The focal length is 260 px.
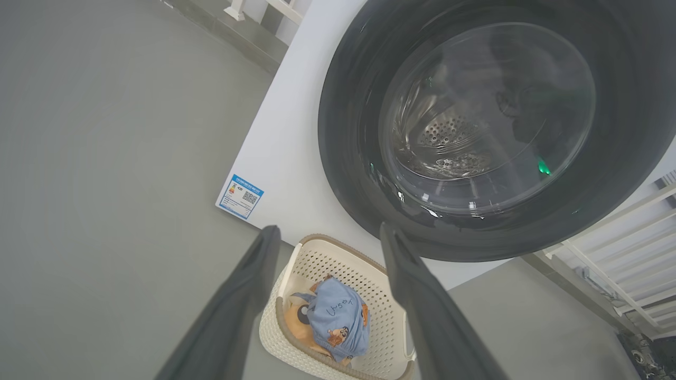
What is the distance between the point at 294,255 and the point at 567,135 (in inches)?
18.44

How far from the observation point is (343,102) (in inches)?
14.64

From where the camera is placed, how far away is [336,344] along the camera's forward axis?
0.49 meters

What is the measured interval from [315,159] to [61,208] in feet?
1.43

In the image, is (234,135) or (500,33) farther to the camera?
(234,135)

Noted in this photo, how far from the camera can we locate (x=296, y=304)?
532 millimetres

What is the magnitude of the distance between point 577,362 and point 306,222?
154.6cm

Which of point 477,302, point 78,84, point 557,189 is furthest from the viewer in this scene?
point 477,302

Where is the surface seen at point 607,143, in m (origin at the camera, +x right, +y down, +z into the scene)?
(0.378, -0.083, 0.356)

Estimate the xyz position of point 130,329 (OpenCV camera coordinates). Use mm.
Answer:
(-317, 192, 384)

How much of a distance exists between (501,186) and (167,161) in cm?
70.9

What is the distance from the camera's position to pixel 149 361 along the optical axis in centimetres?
37.5

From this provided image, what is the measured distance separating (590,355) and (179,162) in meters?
2.06

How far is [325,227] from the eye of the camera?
56.6cm

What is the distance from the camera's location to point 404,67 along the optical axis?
35.9cm

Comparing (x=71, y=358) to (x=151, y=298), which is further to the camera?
(x=151, y=298)

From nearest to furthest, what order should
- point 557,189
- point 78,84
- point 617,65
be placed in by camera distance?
1. point 617,65
2. point 557,189
3. point 78,84

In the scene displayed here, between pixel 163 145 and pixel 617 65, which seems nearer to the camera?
pixel 617 65

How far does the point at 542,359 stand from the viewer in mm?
1029

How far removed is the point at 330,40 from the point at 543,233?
0.47 metres

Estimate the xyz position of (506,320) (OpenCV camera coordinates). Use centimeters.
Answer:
(67.7, 48.2, 104.8)

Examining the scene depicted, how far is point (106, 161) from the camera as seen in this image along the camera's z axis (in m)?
0.51

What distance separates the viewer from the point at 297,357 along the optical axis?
0.42 m
